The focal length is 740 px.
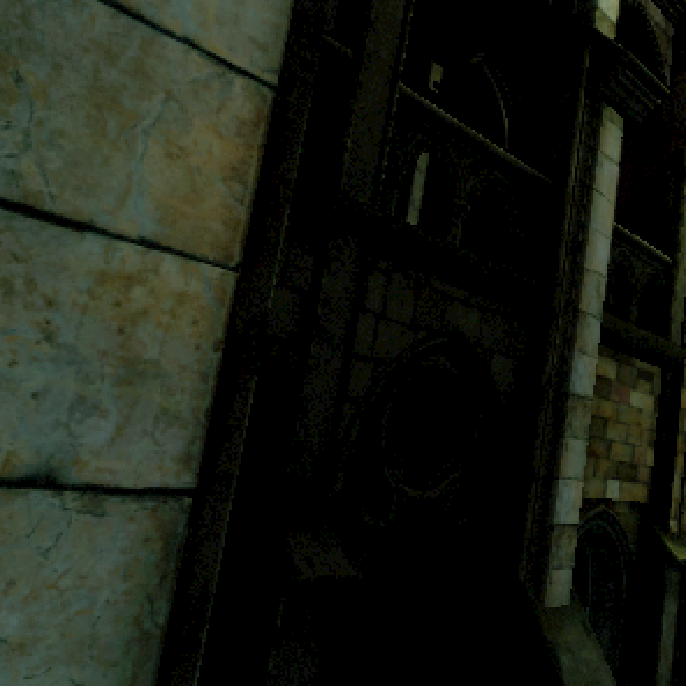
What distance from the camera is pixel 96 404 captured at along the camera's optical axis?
76.3 inches

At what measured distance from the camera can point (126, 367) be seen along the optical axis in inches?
77.9

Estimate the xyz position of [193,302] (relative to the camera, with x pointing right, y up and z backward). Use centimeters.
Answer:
(-37, 11, -208)

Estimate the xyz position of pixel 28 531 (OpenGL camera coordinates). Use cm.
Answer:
(-67, -42, -185)

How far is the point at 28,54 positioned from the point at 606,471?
8.23 metres

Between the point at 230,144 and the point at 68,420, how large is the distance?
828 millimetres

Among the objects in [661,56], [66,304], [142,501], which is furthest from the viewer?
[661,56]

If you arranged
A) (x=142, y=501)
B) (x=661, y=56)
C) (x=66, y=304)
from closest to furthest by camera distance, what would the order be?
(x=66, y=304) → (x=142, y=501) → (x=661, y=56)

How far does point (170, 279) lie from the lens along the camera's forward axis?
2.04 m

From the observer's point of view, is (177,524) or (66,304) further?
(177,524)

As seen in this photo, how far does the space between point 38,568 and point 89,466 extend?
0.24 metres

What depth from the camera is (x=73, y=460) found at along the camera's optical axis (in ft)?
6.26

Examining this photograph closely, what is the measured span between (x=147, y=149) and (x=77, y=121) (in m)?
0.17

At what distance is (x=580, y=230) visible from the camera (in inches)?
299

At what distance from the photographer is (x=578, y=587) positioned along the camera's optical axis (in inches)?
508

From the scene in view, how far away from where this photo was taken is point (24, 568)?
185 centimetres

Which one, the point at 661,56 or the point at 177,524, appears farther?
the point at 661,56

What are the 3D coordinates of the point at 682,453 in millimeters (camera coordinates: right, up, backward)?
(4716, -1527, -9561)

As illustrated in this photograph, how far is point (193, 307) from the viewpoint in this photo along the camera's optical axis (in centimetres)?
208

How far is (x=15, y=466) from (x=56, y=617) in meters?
0.37

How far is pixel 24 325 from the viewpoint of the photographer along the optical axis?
6.03 feet

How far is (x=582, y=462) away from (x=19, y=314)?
6.70m
